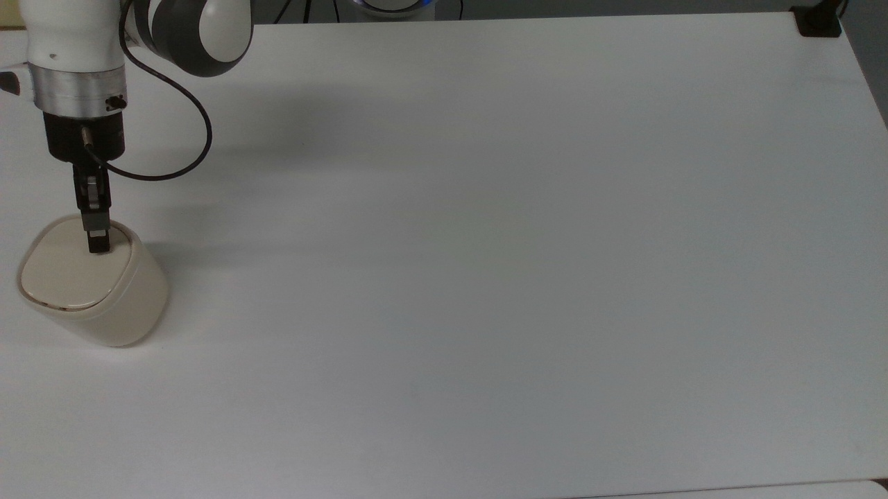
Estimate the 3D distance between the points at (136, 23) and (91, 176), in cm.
16.9
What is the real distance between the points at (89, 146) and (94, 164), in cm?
2.1
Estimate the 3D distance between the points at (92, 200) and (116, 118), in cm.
9.3
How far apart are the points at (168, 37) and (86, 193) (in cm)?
20.3
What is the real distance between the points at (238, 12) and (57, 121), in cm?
21.9
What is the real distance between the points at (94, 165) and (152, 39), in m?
0.15
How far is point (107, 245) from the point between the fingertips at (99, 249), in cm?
1.4
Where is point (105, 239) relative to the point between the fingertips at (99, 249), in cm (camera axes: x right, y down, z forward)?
1.3, -1.2, -1.0
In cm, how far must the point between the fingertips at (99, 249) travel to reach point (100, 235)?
3.1
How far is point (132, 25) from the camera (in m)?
0.64
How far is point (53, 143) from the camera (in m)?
0.65
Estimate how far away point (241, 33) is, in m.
0.63
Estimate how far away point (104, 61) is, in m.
0.62
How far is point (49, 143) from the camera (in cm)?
65.1
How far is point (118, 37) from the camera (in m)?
0.64
